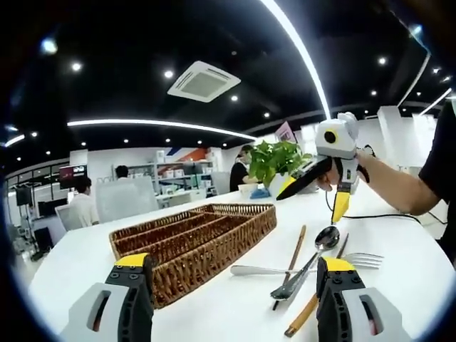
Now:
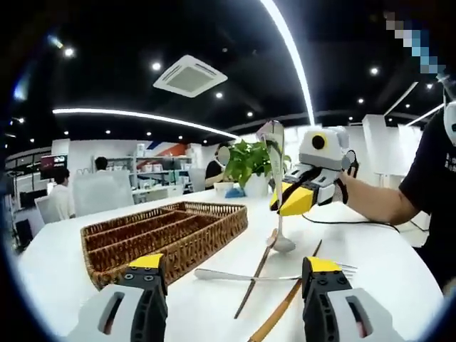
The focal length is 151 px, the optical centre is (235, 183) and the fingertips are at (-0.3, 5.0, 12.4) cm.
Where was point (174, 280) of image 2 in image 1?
[210, 277]
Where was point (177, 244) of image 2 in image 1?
[211, 243]
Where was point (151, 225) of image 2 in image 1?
[181, 227]
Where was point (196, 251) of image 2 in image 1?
[230, 249]
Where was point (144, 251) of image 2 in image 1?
[177, 251]
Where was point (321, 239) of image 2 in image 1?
[348, 232]
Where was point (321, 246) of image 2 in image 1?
[348, 240]
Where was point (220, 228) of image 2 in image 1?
[252, 226]
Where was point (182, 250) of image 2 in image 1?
[218, 248]
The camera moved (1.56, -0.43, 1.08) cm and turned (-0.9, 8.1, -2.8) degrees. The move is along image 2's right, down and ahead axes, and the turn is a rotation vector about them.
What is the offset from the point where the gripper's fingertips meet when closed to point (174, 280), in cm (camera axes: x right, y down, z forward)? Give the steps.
Same point in image 1: (210, 277)
Lens distortion: too large to triangulate
Depth by eye ≈ 15.3 cm
Right of the camera ≈ -8.0 cm
Down from the camera ≈ 12.5 cm
From the fingertips = (right, down, depth) - fingertips = (-8.0, 12.5, 15.3) - (-0.3, 5.0, 12.4) = (-7.7, 7.5, 2.9) cm
Between the fingers? no
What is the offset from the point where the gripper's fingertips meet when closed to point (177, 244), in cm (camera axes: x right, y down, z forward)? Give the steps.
Same point in image 1: (211, 243)
Lens distortion: too large to triangulate
Depth by eye ≈ 17.3 cm
Right of the camera ≈ -7.5 cm
Down from the camera ≈ 7.8 cm
From the fingertips = (right, down, depth) - fingertips = (-7.5, 7.8, 17.3) - (-0.3, 5.0, 12.4) = (-7.2, 2.8, 4.9) cm
Between the fingers? no
